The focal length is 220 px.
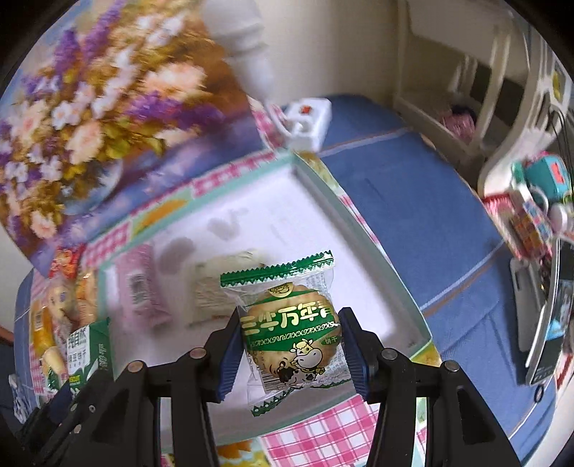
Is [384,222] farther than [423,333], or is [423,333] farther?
[384,222]

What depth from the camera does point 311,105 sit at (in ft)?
0.804

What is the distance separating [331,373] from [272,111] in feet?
0.692

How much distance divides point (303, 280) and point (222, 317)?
107mm

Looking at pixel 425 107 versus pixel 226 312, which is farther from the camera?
pixel 425 107

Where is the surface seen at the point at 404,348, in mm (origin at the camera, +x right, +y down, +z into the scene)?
(94, 80, 153)

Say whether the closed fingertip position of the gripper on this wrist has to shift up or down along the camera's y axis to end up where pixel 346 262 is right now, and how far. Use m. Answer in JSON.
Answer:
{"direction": "up", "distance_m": 0.028}

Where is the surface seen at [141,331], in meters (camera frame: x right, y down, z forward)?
(-0.165, 0.087, 0.191)

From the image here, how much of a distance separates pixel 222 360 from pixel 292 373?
1.43 inches

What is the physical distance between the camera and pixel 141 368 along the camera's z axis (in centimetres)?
6.1

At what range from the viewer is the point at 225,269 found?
18.9 centimetres

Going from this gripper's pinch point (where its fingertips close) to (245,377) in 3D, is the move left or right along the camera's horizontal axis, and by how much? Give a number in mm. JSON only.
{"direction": "left", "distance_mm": 39}

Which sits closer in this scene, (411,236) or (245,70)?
(245,70)

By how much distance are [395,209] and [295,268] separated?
161 millimetres

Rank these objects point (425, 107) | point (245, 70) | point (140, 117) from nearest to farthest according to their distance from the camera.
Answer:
point (245, 70) < point (140, 117) < point (425, 107)

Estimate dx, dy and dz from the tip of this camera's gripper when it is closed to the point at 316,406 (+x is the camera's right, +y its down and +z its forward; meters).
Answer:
(0.020, 0.086, 0.016)

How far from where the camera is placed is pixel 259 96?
0.150m

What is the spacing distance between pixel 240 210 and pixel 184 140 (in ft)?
0.442

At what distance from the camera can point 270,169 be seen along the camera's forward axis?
23.7cm

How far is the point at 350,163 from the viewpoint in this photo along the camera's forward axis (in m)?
0.257

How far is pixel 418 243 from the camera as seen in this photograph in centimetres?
19.8

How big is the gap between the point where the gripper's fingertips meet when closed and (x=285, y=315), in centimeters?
2.8

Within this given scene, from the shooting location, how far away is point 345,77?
0.324m

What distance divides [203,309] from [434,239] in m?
0.239

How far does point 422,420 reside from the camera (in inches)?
4.86

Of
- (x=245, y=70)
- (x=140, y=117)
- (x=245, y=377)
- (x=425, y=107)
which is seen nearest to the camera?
(x=245, y=70)

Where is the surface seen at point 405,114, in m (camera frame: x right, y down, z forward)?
(0.234, -0.281, 0.337)
